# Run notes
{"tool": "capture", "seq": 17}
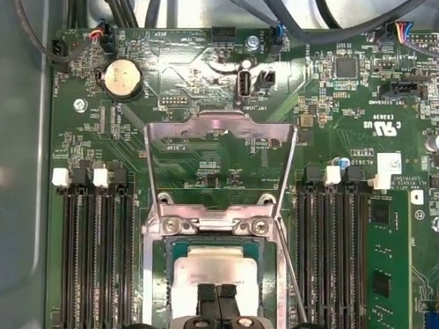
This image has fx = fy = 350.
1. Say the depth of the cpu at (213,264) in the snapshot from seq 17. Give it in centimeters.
17.7cm
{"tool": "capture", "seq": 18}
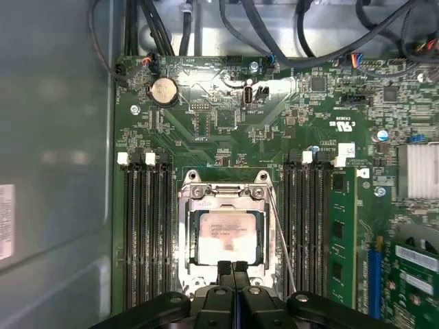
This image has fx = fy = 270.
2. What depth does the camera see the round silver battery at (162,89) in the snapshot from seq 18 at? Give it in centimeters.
21.1cm
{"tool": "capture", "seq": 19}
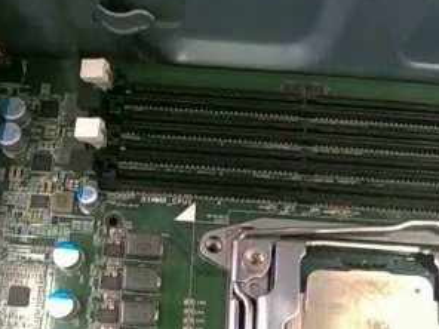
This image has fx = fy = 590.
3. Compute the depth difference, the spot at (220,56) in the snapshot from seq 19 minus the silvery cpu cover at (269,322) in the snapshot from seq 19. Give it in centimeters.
3.5cm
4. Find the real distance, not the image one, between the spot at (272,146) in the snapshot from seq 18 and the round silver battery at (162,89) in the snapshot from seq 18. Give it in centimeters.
9.7cm
